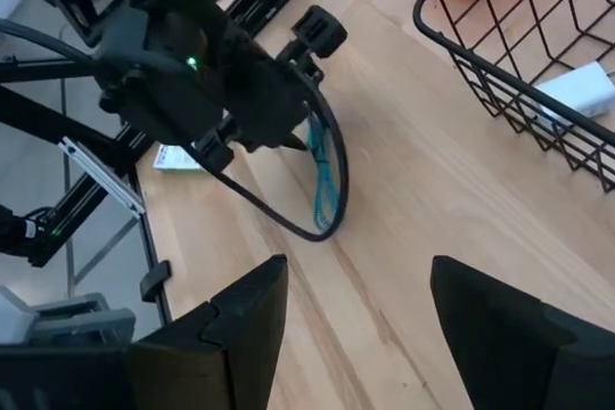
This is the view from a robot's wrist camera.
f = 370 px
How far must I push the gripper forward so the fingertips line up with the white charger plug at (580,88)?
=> roughly 175 millimeters
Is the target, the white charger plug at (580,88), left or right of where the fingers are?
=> right
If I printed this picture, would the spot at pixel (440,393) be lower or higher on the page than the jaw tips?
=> lower
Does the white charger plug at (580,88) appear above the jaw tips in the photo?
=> yes
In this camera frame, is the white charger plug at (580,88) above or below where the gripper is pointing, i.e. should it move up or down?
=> up
